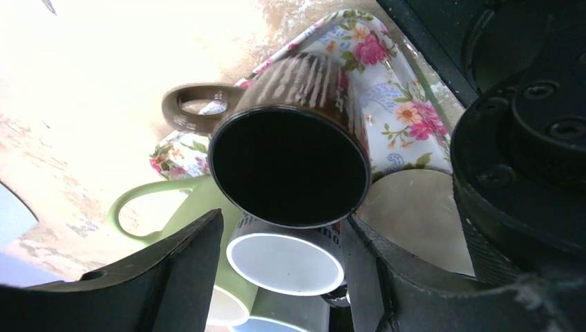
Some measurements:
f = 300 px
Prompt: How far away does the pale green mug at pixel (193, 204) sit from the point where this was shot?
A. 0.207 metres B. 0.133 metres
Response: A

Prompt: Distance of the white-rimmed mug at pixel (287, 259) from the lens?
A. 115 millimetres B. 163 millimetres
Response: B

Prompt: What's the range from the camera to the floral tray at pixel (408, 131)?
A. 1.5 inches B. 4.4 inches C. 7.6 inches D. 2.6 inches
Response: C

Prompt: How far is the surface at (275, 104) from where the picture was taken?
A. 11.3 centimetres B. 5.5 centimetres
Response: A

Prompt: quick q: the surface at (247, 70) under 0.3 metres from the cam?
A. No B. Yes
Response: B

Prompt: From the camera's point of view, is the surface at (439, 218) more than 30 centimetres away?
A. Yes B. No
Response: B

